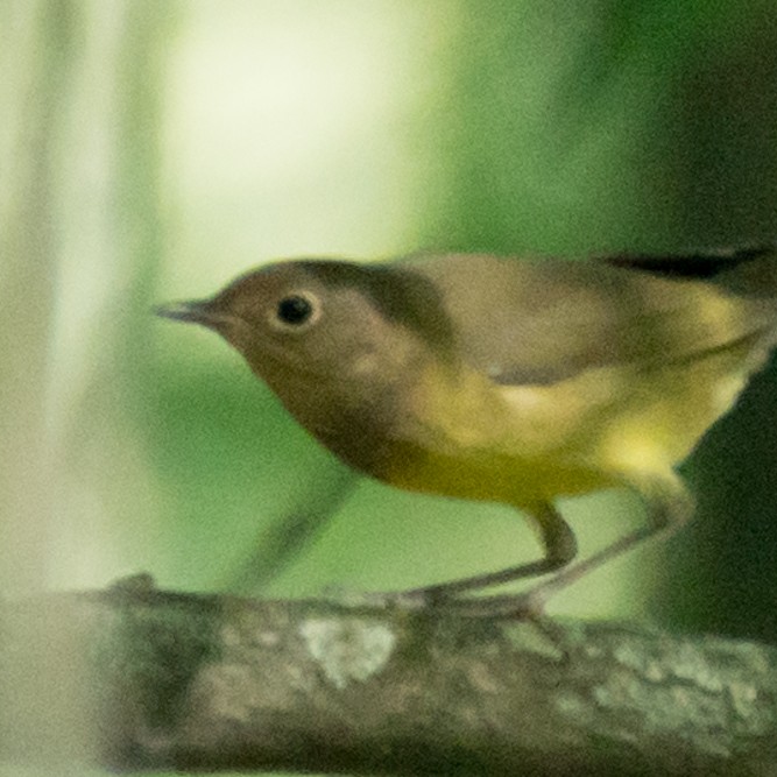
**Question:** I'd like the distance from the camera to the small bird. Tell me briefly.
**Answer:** The range from the camera to the small bird is 35.4 cm.

